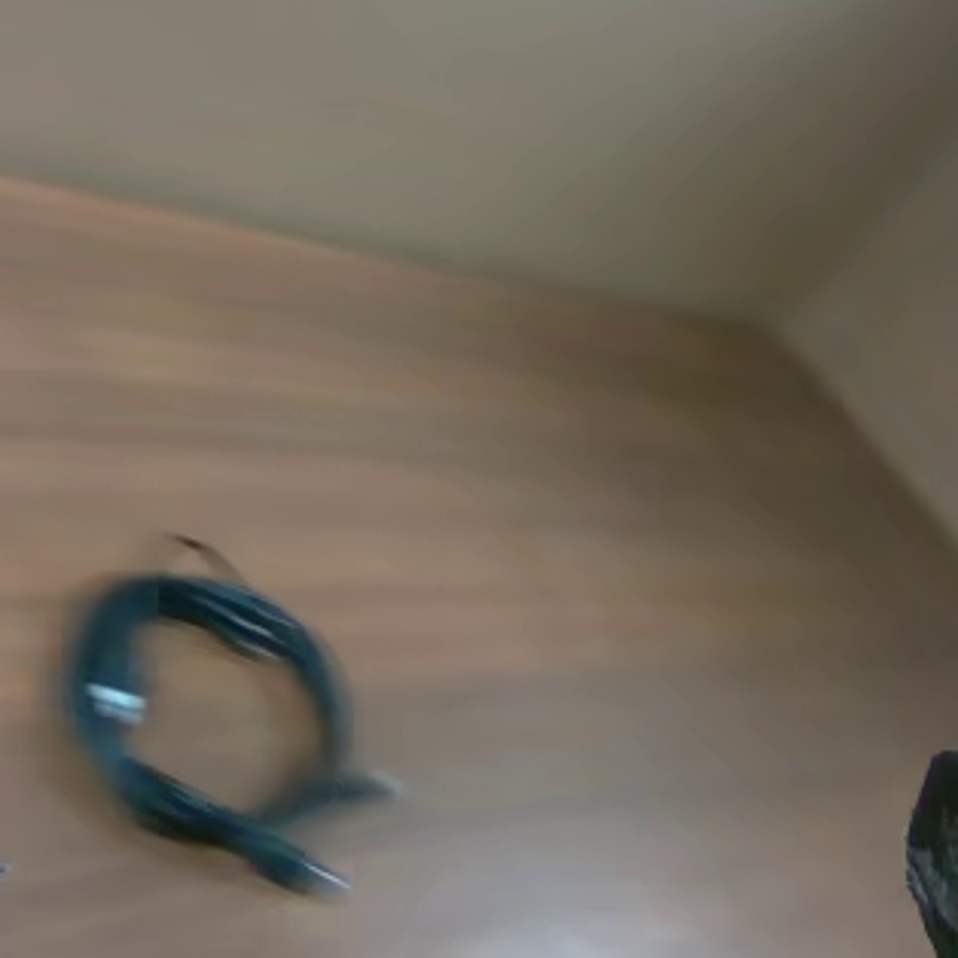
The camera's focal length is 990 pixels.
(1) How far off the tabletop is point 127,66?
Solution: ~85 millimetres
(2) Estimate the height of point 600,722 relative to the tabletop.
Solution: ~0 millimetres
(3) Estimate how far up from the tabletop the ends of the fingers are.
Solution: ~295 millimetres
